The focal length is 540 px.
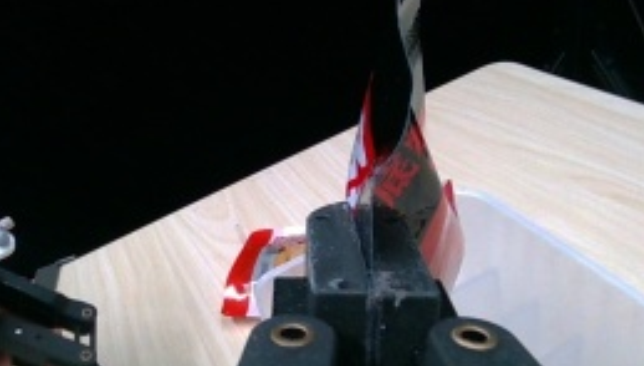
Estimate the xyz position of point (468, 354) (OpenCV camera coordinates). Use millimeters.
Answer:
(18, 21, 67)

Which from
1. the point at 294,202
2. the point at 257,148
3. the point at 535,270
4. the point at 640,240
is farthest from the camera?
the point at 257,148

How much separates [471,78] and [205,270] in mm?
350

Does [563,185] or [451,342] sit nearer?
[451,342]

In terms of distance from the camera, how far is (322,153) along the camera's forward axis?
1.734 ft

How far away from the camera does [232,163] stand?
3.731 ft

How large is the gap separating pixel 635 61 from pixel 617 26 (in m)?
0.09

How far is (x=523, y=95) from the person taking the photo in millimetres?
533

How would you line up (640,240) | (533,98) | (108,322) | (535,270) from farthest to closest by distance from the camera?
(533,98) → (108,322) → (640,240) → (535,270)

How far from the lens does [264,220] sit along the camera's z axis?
45.7 centimetres

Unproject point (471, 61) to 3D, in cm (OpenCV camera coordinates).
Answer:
(34.5, -28.2, 128.5)

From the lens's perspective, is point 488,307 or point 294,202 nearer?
point 488,307

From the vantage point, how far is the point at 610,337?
22.5 centimetres

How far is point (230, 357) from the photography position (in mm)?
343

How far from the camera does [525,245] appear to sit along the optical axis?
0.846 feet

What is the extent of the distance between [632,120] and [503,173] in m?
0.12

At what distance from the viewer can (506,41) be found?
130.5 cm

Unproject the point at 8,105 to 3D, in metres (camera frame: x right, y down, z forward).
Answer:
(-0.543, -0.134, 0.915)

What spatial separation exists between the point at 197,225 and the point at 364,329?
41.4 centimetres

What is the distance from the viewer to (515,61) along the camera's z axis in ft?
4.41

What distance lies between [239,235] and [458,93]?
27.5cm

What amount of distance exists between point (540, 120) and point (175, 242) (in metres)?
0.34

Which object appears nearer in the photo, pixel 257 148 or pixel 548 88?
pixel 548 88
